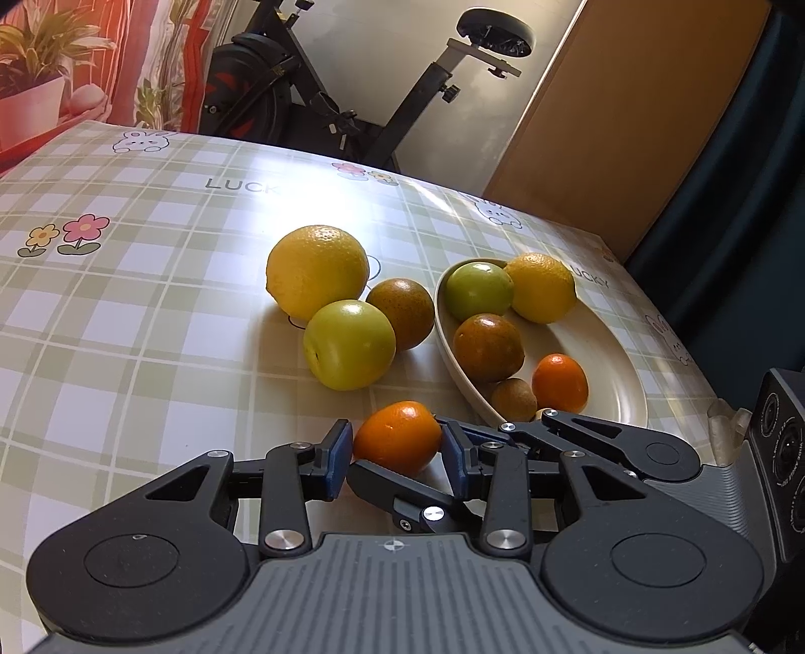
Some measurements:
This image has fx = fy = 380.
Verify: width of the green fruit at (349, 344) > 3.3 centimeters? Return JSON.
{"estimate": true}
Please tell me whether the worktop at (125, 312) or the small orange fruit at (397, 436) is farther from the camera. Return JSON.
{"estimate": "worktop"}
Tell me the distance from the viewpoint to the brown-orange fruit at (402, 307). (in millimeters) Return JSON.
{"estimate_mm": 206}
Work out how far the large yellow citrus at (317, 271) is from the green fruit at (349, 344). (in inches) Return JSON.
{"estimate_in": 1.8}
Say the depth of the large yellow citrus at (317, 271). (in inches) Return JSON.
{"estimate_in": 7.4}
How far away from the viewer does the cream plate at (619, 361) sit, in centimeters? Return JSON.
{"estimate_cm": 28.5}
